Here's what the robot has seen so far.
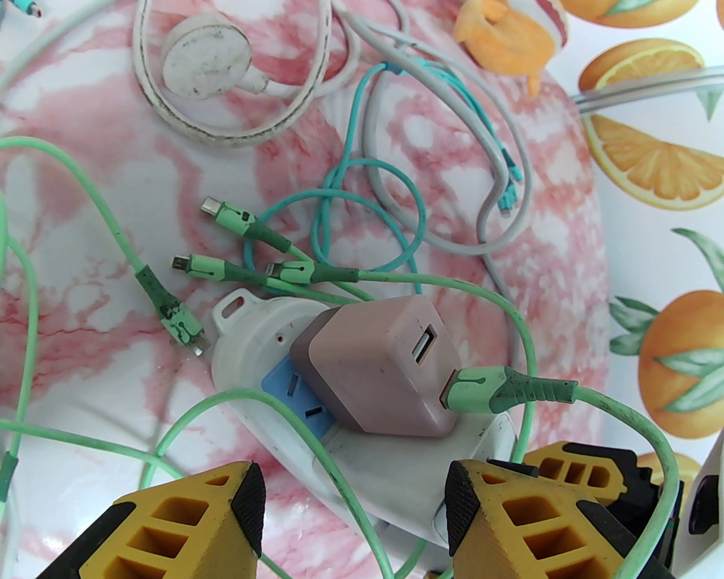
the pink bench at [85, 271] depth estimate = 10.9 centimetres.
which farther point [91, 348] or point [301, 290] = Point [301, 290].
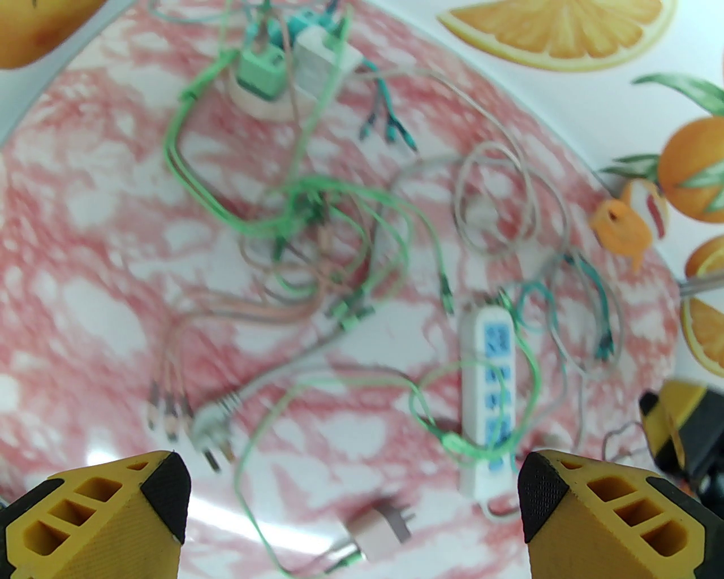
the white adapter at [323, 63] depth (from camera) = 26.5 centimetres.
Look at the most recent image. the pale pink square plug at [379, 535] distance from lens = 27.1 centimetres.
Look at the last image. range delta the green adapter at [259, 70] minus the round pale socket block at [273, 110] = -5.3 centimetres.
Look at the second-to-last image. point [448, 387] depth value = 10.5 centimetres.
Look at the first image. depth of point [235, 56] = 11.9 centimetres.
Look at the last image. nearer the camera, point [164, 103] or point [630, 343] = Point [164, 103].
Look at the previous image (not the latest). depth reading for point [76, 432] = 10.1 centimetres.
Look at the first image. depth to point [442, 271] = 22.8 centimetres.
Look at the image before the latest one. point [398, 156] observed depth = 21.1 centimetres.
